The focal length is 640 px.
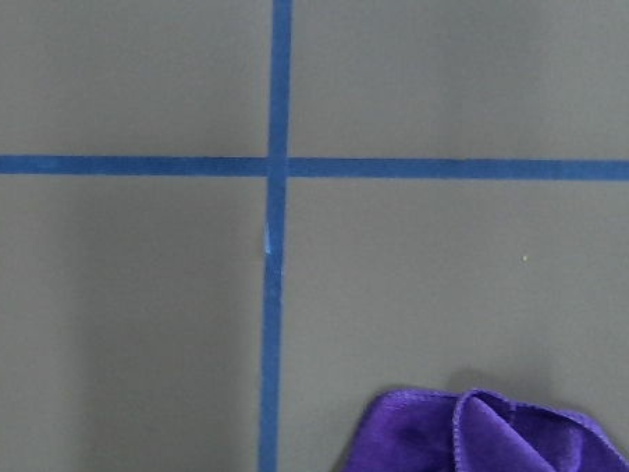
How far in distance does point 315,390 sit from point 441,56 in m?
0.181

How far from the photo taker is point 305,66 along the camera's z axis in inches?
12.91

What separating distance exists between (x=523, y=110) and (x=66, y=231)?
0.242 metres

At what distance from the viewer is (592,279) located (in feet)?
1.074

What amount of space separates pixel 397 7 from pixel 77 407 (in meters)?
0.266

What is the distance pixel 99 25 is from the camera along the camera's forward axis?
33.0 centimetres

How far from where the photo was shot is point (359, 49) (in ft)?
1.072

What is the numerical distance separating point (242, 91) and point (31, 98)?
11.2cm

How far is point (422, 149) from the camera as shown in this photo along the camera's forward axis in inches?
12.89

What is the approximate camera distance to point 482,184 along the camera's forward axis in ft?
1.073

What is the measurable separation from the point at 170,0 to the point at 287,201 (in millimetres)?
119

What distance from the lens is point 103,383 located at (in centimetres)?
33.6

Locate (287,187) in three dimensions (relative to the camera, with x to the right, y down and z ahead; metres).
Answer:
(-0.014, -0.025, 0.330)

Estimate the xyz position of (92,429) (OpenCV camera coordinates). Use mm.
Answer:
(-119, 104, 337)

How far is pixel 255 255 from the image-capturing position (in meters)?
0.331

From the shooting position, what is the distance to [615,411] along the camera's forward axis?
330mm

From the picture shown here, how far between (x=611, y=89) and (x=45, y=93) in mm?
285

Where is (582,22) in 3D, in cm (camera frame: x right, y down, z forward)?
(13.0, -10.3, 32.4)
